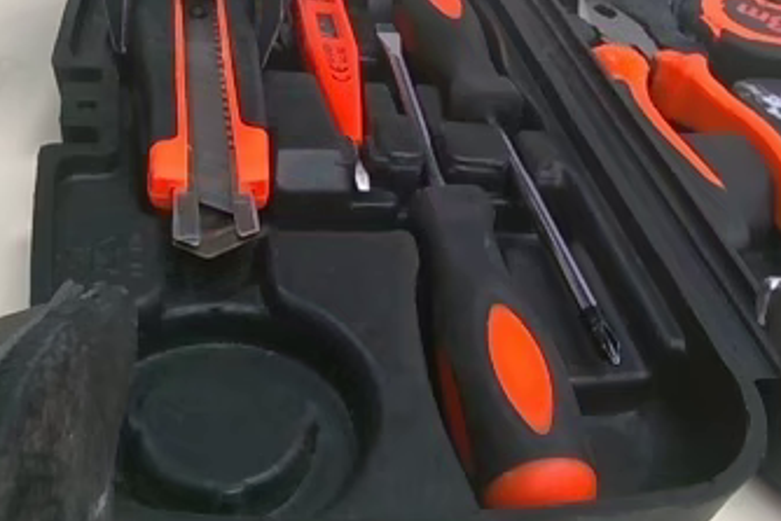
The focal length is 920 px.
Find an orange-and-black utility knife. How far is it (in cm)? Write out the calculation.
Position in the image: (195, 36)
Endpoints: (146, 93), (263, 86)
Span in pixels = √((263 - 146)² + (93 - 86)²) = 117 px
Physical span ≈ 3.0 cm
Distance from the camera = focal length × physical span / span in pixels = 920 × 3.0 / 117 = 23.6 cm
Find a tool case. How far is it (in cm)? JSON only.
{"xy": [288, 456], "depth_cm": 17.4}
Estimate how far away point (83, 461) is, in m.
0.08
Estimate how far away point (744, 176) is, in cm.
26.5
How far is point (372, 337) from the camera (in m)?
0.20
